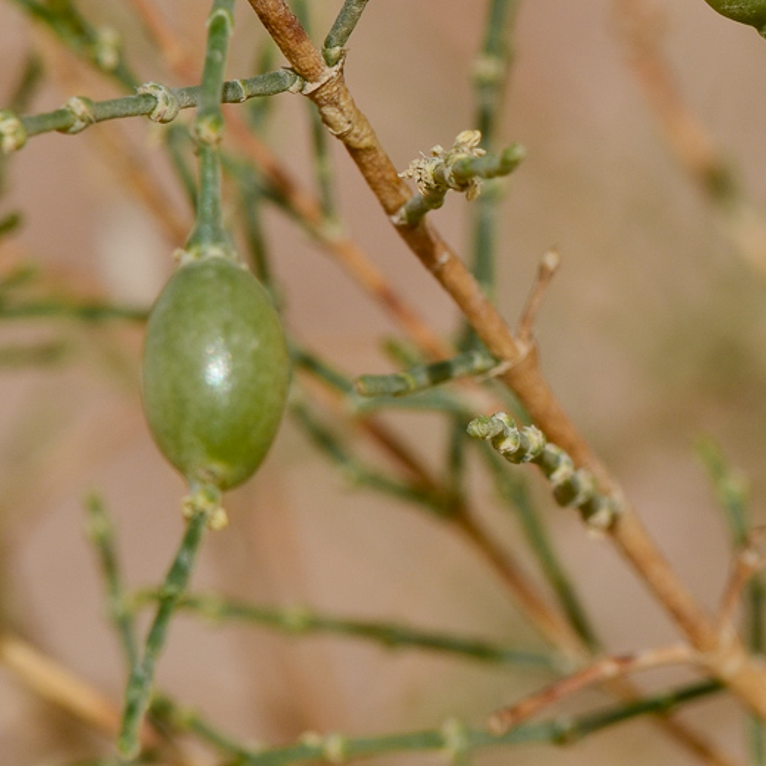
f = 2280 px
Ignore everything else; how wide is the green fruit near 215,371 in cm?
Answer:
0.8cm.
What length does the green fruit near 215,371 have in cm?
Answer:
1.2cm.
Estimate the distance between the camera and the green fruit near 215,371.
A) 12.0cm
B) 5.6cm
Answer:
A
